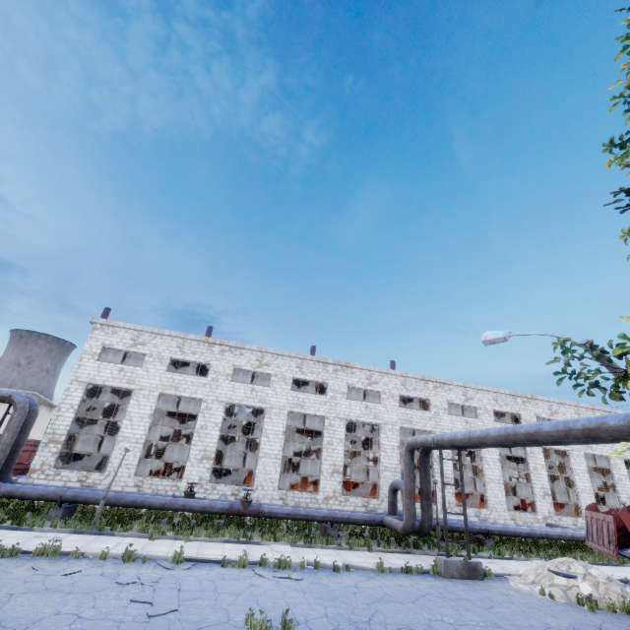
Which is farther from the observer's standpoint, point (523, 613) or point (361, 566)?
point (361, 566)

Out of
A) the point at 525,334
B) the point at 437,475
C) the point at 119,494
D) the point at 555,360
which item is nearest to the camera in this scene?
the point at 555,360

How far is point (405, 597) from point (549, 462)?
152 feet

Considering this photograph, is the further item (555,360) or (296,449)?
(296,449)

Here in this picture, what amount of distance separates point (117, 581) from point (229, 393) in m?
14.2

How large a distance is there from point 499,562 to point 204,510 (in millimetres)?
15118

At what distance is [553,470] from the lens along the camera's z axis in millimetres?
43062

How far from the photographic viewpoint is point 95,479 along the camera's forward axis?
61.9 feet

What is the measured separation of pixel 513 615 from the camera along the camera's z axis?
9.40 m

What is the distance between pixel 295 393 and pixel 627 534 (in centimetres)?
1854

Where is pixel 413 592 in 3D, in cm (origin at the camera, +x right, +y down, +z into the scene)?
(328, 920, 1045)

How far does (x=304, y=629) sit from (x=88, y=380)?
798 inches

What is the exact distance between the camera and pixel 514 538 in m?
21.3

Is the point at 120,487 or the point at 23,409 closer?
the point at 23,409

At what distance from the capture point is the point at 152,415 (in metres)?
21.0

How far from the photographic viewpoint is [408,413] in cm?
2552

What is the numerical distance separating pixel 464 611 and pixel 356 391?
23128 mm

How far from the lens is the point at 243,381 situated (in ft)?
115

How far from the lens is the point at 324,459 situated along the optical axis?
2255 centimetres

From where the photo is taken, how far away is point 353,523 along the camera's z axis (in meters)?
17.4

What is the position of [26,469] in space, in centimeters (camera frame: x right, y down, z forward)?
(-2690, 1434, 2933)

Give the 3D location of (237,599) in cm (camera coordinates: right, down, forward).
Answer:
(-207, 764, 845)

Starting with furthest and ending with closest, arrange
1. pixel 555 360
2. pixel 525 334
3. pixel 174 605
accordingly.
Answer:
pixel 525 334 > pixel 174 605 > pixel 555 360
